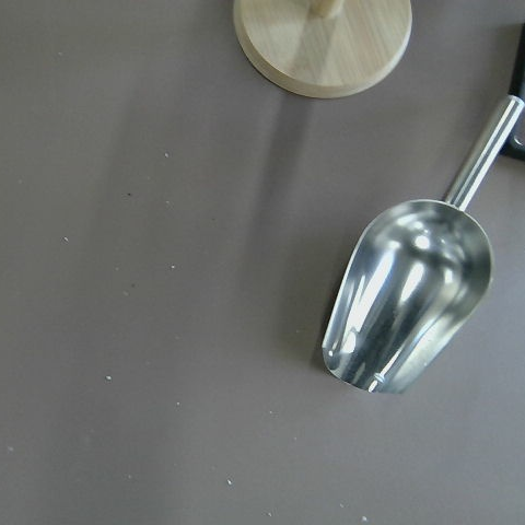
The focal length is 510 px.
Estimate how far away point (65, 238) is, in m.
0.391
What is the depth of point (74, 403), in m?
0.373
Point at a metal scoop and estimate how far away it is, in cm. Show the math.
Position in the image: (418, 276)
Edge pixels: (387, 210), (490, 279)
Apparent span = √((490 − 387)² + (279 − 210)²) = 124 px
Physical span ≈ 8.7 cm
Distance from the camera = focal length × physical span ÷ apparent span = 510 × 8.7 ÷ 124 = 35.8 cm
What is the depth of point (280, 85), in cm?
41.6
